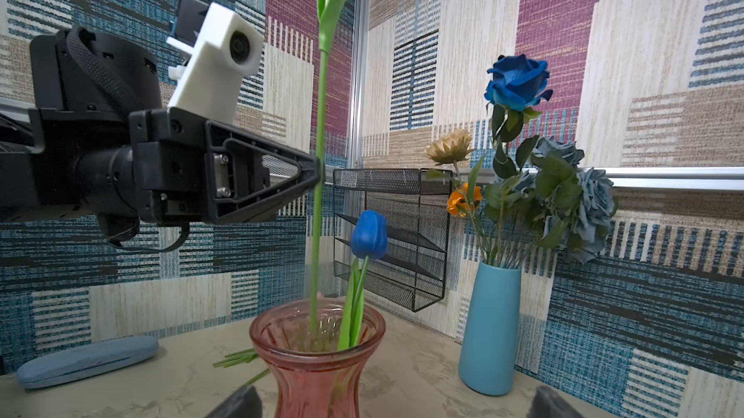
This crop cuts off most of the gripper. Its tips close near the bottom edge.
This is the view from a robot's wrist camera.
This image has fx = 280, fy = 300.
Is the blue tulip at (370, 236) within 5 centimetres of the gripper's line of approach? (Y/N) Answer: Y
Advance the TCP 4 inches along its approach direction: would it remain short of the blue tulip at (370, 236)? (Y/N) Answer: Y
